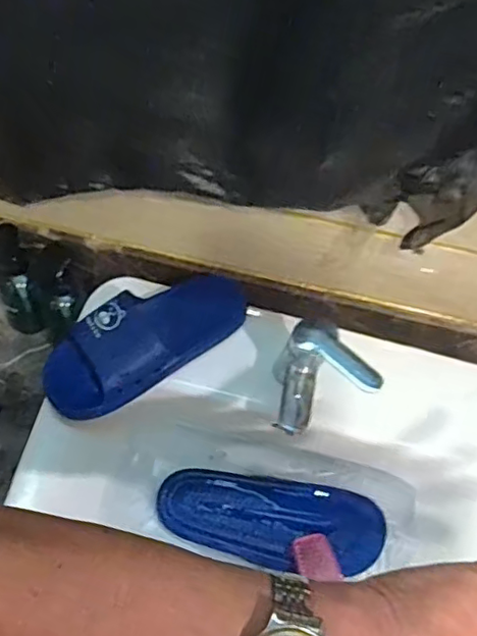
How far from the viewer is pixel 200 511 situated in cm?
68.9

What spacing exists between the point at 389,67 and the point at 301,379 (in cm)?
30.6

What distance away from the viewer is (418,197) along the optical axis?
2.046ft

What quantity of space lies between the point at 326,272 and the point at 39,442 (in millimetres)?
407

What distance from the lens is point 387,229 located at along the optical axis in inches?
29.00

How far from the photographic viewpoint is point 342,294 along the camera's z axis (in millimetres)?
810

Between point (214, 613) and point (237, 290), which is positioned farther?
point (237, 290)

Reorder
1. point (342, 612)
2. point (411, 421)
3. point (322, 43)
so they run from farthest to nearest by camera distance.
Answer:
point (411, 421), point (322, 43), point (342, 612)

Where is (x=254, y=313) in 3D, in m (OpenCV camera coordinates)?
(0.016, 0.000, 0.764)

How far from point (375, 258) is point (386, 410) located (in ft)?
0.586

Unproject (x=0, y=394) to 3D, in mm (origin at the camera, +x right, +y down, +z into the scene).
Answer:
(-316, 103, 759)

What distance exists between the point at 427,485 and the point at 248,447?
215 mm

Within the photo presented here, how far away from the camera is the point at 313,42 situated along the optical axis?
1.627ft

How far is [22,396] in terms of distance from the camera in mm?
766

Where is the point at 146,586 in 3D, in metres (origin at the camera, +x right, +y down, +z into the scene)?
(-0.041, 0.120, 0.249)

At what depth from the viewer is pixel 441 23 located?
1.551 ft

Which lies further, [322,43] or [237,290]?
[237,290]

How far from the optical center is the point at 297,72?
516 millimetres

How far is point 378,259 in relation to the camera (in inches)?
29.67

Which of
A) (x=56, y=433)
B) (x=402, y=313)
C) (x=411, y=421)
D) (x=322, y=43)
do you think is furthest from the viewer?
(x=402, y=313)

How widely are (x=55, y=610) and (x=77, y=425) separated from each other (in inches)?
18.31

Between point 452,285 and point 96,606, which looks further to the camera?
point 452,285

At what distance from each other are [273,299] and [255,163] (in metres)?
0.247
